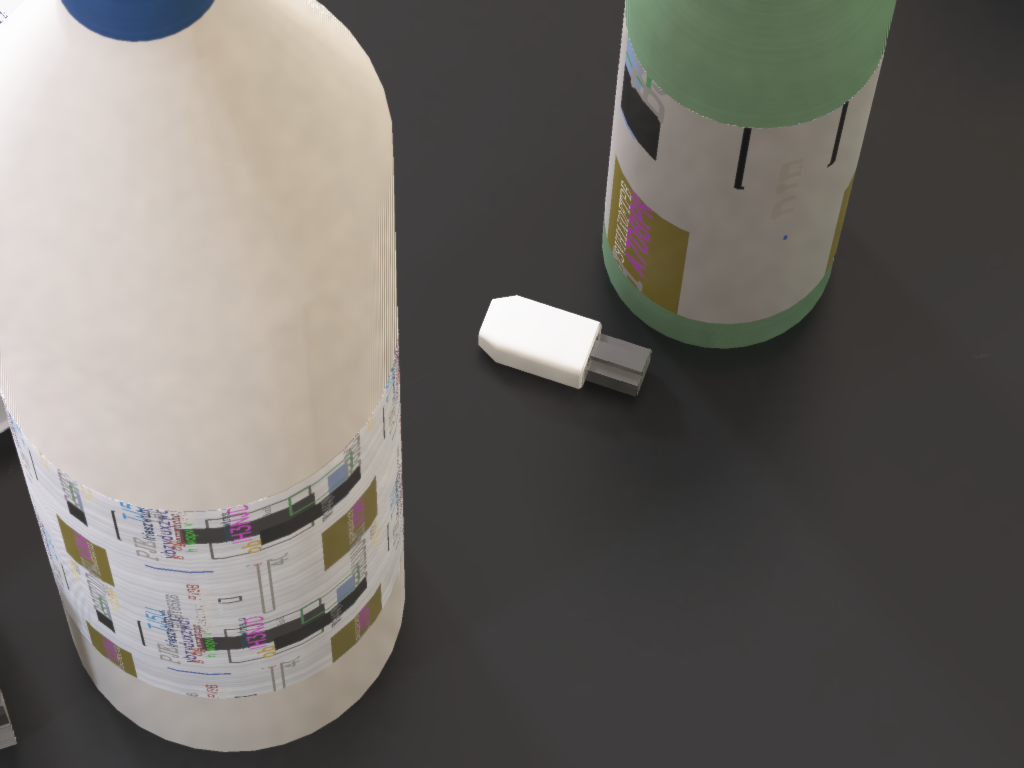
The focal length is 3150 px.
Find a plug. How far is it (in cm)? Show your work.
Location: (560, 346)
Edge pixels: (483, 321), (644, 373)
Apparent size = √((644 − 483)² + (373 − 321)²) = 169 px
True size ≈ 4.6 cm
Distance from the camera = focal length × true size / apparent size = 3150 × 4.6 / 169 = 85.7 cm
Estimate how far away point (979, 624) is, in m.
0.822
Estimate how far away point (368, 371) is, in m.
0.654
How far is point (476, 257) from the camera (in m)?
0.865
